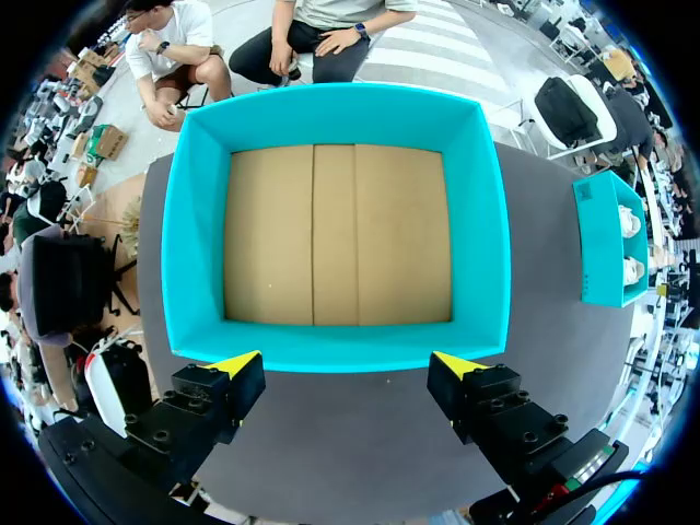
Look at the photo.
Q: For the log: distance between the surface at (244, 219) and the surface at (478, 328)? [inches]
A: Best guess: 14.5 inches.
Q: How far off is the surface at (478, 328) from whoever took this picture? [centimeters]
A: 25.3 centimeters, roughly.
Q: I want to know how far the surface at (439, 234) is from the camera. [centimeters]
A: Around 33.5 centimeters.
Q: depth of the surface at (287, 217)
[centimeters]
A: It's about 32.9 centimeters away.
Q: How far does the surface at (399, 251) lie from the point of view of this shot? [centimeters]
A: It's roughly 33.3 centimeters from the lens.
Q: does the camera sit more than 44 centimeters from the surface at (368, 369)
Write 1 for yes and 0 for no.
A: 0
